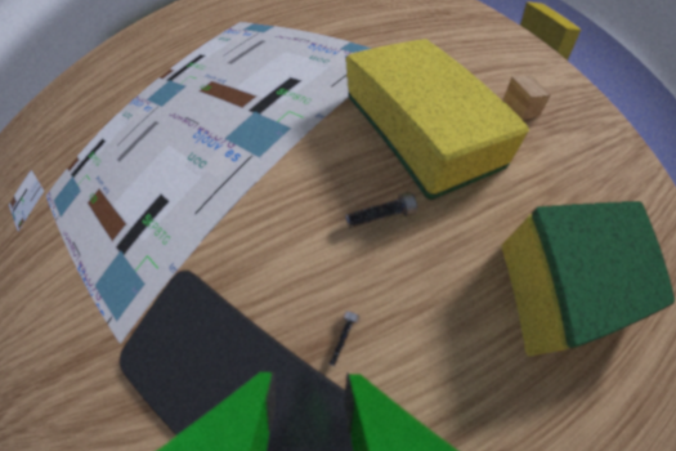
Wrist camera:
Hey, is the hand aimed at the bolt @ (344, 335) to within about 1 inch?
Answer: Yes
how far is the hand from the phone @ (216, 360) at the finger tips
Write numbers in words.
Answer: Two inches
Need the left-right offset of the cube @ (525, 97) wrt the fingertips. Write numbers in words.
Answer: Right: six inches
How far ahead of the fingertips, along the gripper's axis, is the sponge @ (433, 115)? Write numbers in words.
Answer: Two inches
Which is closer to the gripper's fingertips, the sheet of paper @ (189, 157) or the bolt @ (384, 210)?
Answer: The bolt
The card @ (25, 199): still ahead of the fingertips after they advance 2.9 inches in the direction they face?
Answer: Yes
